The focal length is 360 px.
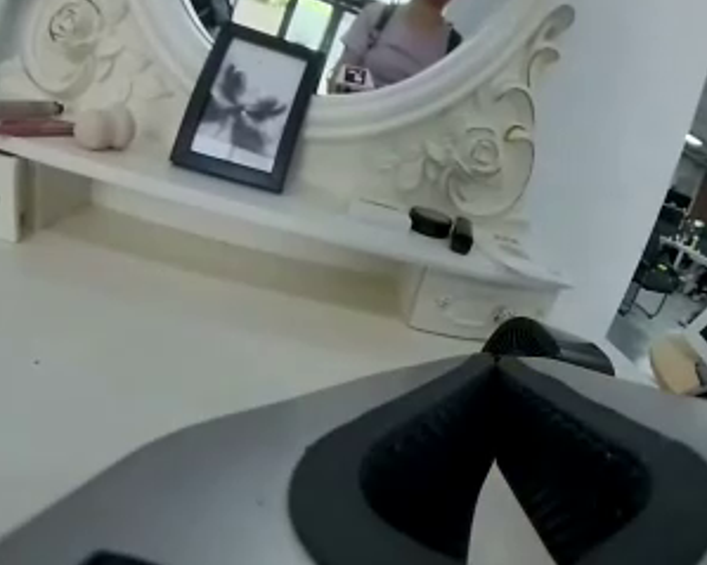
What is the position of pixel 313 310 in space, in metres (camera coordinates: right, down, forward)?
(-0.040, 0.028, 0.377)

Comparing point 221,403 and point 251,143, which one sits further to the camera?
point 251,143

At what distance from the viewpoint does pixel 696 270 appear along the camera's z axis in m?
3.157

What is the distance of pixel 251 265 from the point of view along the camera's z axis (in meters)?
0.416

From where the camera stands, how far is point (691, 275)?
3203 mm

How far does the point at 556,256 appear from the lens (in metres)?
0.506

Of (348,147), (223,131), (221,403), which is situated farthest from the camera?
(348,147)

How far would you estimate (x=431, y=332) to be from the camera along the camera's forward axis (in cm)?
38.0

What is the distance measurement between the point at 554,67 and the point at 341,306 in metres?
0.403

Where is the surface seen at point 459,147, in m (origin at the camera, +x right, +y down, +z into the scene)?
(0.119, -0.157, 0.385)

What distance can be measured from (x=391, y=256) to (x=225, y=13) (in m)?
0.321

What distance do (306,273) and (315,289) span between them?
32mm

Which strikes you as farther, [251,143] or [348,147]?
[348,147]

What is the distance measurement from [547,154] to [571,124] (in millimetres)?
60

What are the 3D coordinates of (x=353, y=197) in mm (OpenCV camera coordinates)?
(-3, -98, 423)

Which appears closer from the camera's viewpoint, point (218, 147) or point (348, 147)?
point (218, 147)

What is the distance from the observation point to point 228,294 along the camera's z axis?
1.201ft

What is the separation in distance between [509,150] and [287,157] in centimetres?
26.7

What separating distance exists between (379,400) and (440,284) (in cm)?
27.3

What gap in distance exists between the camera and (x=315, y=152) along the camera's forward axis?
39.7 centimetres

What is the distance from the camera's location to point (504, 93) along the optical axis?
35.1 centimetres

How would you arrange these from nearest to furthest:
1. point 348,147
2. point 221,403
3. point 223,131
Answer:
1. point 221,403
2. point 223,131
3. point 348,147

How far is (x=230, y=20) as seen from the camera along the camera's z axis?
338mm
